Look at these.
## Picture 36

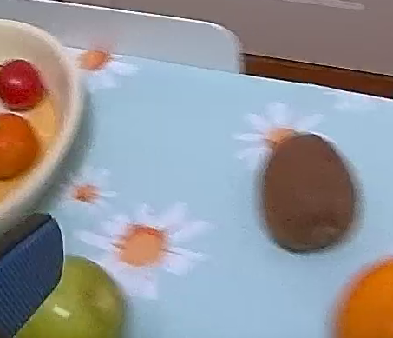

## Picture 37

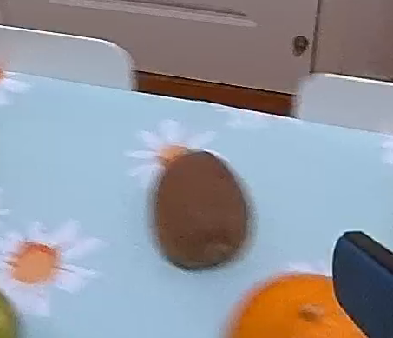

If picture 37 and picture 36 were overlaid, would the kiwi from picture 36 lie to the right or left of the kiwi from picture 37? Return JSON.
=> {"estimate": "right"}
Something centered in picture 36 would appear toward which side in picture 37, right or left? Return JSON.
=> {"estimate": "left"}
